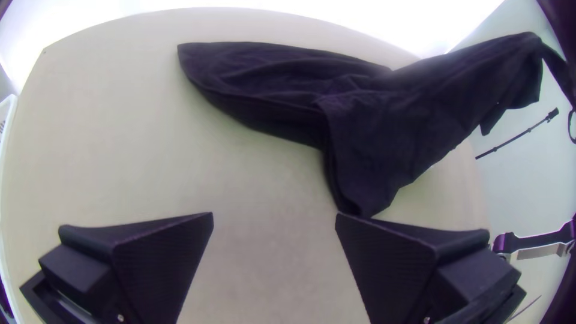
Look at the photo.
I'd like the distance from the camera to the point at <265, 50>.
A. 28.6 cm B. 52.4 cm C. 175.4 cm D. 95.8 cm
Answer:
A
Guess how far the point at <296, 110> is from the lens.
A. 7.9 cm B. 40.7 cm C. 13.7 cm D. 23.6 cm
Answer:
D
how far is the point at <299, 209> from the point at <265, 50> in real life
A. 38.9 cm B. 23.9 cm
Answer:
B
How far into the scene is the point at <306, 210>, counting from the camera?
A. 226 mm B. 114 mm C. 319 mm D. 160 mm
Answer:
A
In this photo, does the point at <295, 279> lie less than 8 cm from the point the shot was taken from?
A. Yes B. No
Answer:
B
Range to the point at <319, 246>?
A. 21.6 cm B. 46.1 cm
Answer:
A
